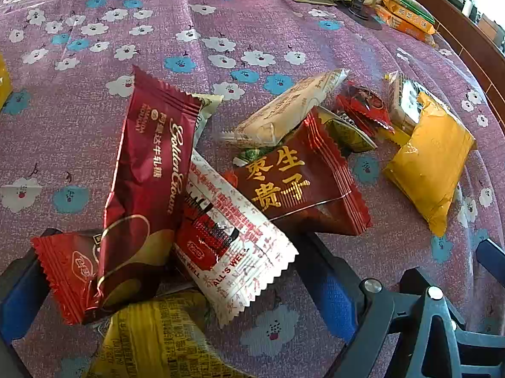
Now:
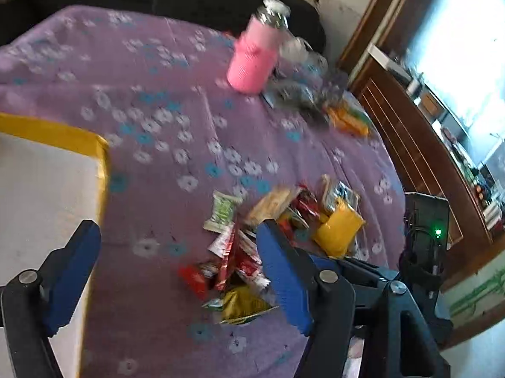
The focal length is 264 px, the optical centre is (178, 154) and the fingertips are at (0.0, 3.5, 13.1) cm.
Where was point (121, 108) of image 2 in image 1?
[58, 19]
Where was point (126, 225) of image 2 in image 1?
[3, 159]
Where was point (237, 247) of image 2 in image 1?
[182, 190]
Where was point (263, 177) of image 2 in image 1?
[279, 69]
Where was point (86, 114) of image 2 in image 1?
[15, 36]
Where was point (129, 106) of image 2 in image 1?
[68, 15]
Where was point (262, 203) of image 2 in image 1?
[271, 104]
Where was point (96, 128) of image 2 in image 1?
[20, 48]
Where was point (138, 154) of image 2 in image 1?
[62, 62]
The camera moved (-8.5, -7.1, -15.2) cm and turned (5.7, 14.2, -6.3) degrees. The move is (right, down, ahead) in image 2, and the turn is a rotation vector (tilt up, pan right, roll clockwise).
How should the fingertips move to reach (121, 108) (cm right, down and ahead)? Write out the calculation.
Match in image 1: (58, 19)
Lens distortion: too large to triangulate
Depth by eye ≈ 35.6 cm
Right of the camera ≈ -7.9 cm
Down from the camera ≈ -6.3 cm
Offset = (right, down, depth) − fingertips = (-7.9, -6.3, 35.6) − (0.0, 3.5, 13.1) = (-7.9, -9.8, 22.5) cm
Between the fingers? no
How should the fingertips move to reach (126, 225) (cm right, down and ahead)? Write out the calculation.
Match in image 1: (3, 159)
Lens distortion: too large to triangulate
Depth by eye ≈ 25.9 cm
Right of the camera ≈ -5.3 cm
Down from the camera ≈ 7.3 cm
Offset = (right, down, depth) − fingertips = (-5.3, 7.3, 25.9) − (0.0, 3.5, 13.1) = (-5.3, 3.8, 12.8) cm
Between the fingers? no
